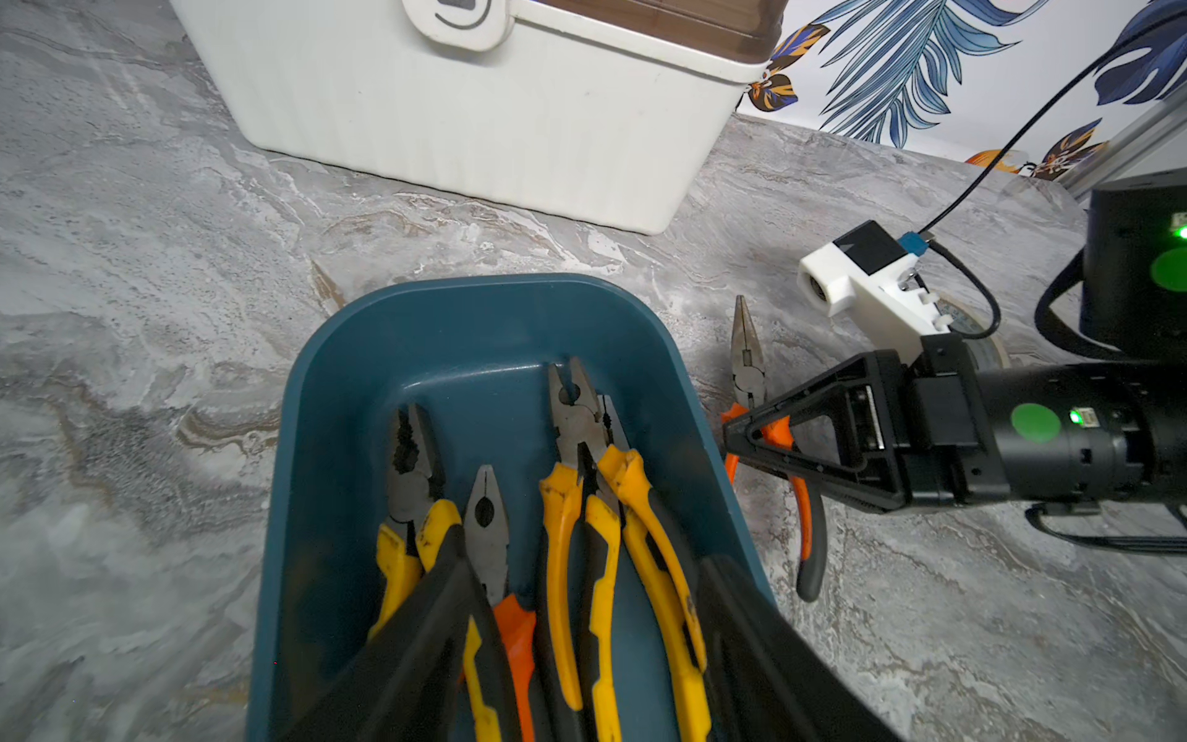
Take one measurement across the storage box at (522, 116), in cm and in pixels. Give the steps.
Actual size ≈ 30.9 cm
Edges: (233, 116), (728, 116)
Size in pixels = 728 - 233 = 495 px
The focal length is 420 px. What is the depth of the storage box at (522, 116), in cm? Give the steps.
Depth = focal length * actual size / size in pixels = 420 * 30.9 / 495 = 26.2 cm
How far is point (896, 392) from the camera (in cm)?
20.2
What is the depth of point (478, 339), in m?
0.231
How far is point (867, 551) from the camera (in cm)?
23.9
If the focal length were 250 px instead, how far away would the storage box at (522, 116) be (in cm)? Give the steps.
Depth = focal length * actual size / size in pixels = 250 * 30.9 / 495 = 15.6 cm
